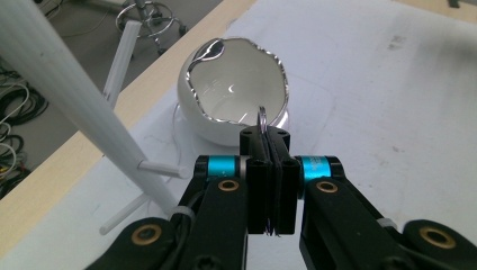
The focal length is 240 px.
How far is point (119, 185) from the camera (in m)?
0.307
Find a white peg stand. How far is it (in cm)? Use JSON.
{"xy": [68, 96], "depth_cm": 10.6}
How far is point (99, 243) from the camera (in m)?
0.272
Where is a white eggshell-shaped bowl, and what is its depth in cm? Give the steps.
Pixel: (236, 72)
Edge pixels: (183, 113), (281, 63)
Size in the image = sqrt((281 - 183)^2 + (113 - 63)^2) = 110 px
Real size: about 13.5 cm
Distance = focal length * real size / size in the image = 240 * 13.5 / 110 = 29.5 cm
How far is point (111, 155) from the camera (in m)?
0.151
